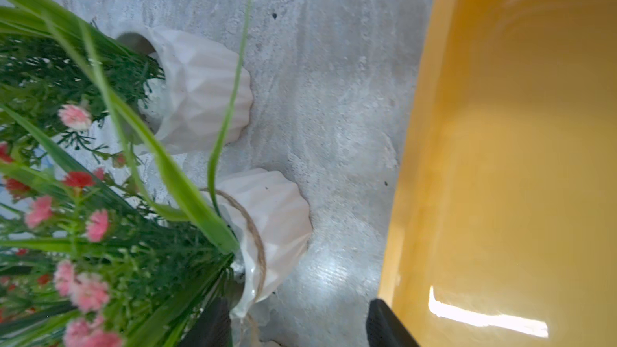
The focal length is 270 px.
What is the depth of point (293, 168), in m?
0.21
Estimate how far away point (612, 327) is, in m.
0.13
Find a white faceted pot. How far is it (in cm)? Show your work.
Pixel: (274, 203)
Edges: (258, 168), (274, 290)
Span in the image = sqrt((274 - 258)^2 + (290 - 168)^2) = 123 px
Actual span: about 8.2 cm
Distance = focal length * actual span / span in the image = 270 * 8.2 / 123 = 18.0 cm
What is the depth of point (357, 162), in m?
0.18
